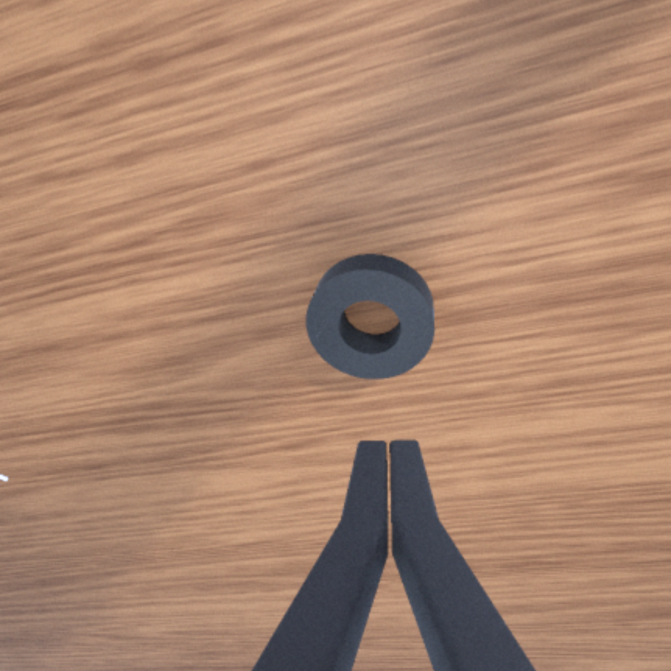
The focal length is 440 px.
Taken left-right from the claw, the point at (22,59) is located 0.16 meters left.
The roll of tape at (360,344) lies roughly 0.12 meters from the fingertips.
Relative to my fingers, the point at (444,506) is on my right.
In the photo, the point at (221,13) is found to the left of the gripper.
